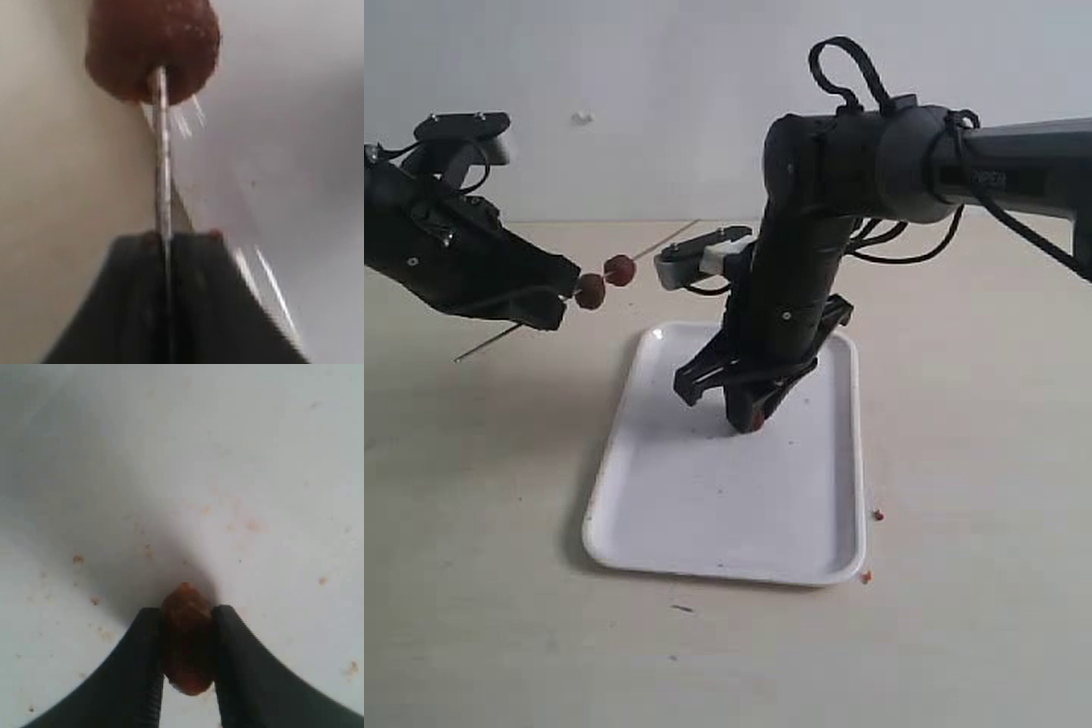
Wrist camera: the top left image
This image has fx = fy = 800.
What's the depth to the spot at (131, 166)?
The camera is 24 centimeters from the spot at (131, 166).
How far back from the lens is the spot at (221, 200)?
The spot at (221, 200) sits about 24 centimeters away.
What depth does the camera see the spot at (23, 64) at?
24 centimeters.
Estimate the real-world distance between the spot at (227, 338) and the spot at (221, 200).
Close to 15 centimeters.
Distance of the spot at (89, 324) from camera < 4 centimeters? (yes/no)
no
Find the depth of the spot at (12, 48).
Approximately 23 centimeters.
